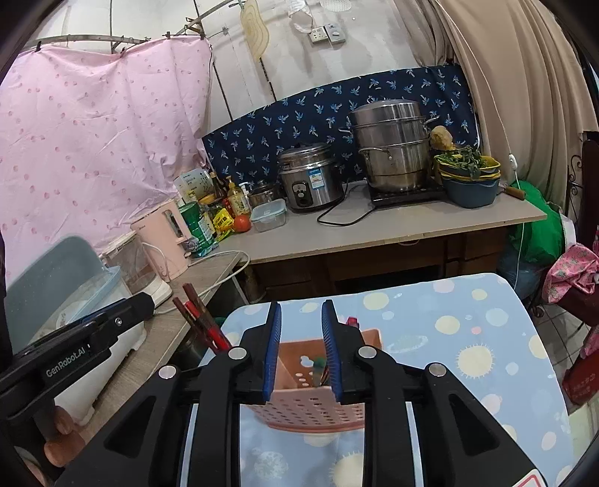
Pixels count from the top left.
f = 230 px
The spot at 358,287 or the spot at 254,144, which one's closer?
the spot at 358,287

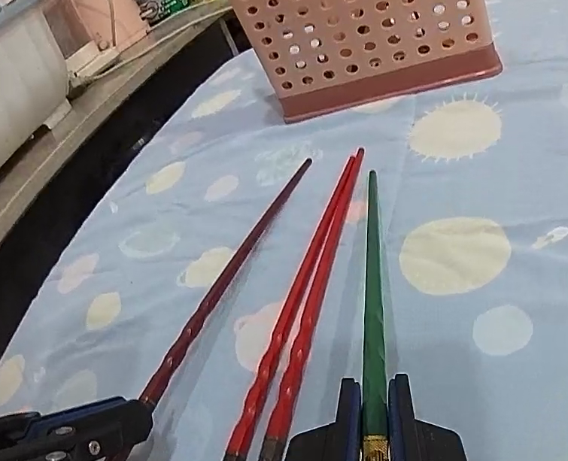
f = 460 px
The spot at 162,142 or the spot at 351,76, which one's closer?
the spot at 351,76

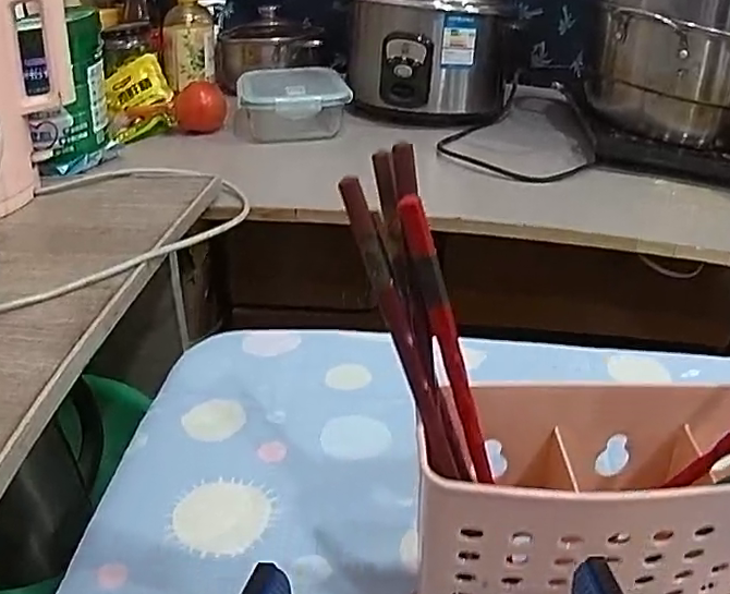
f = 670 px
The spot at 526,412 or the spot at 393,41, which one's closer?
the spot at 526,412

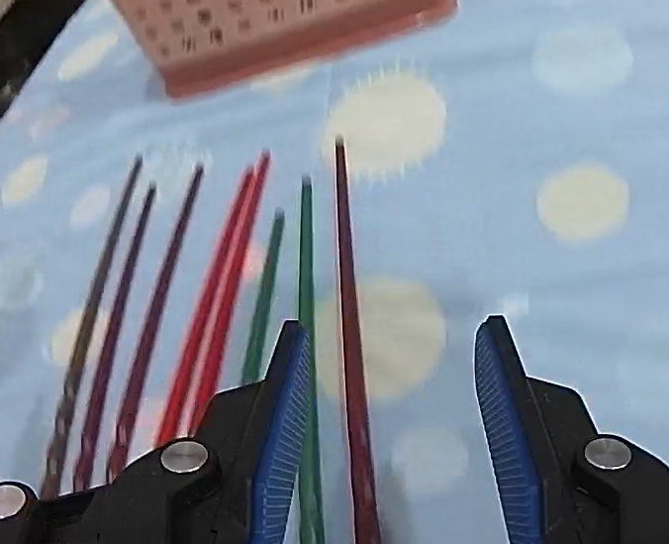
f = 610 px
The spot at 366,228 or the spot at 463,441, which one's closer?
the spot at 463,441

